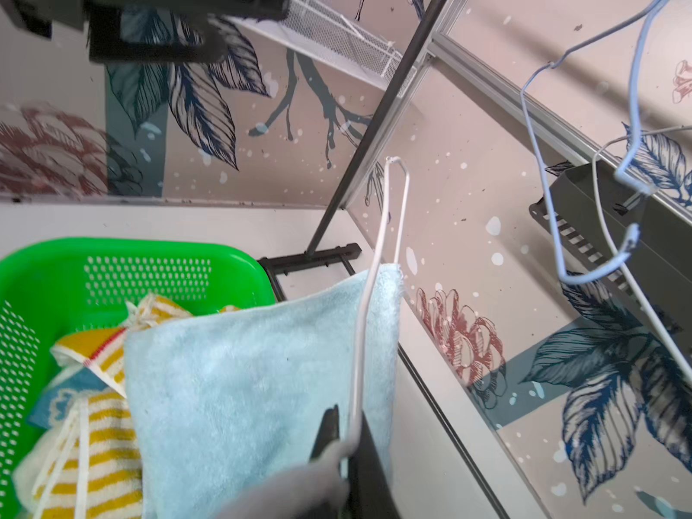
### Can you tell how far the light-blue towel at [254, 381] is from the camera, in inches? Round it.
Maybe 7 in.

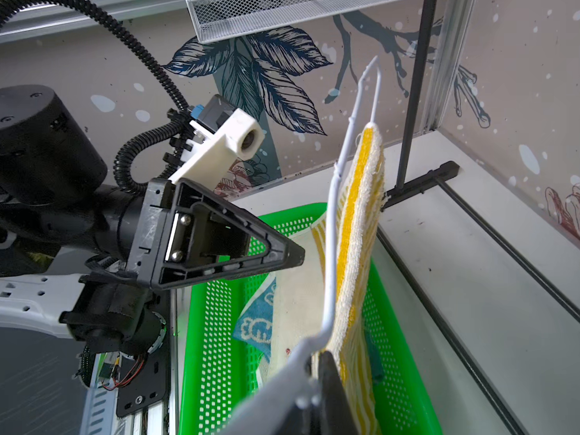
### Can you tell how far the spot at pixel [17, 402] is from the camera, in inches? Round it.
Maybe 17 in.

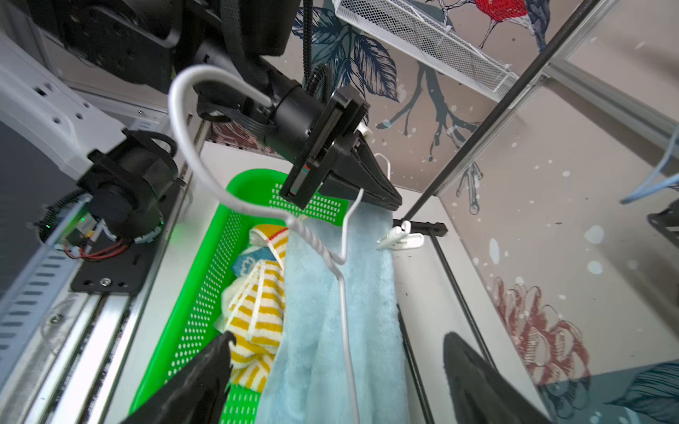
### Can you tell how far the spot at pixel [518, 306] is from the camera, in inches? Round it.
Maybe 23 in.

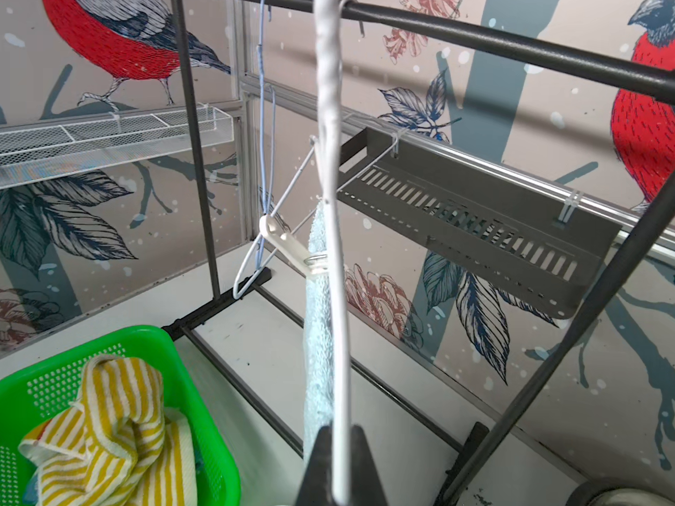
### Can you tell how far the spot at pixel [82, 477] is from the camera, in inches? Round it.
Maybe 18 in.

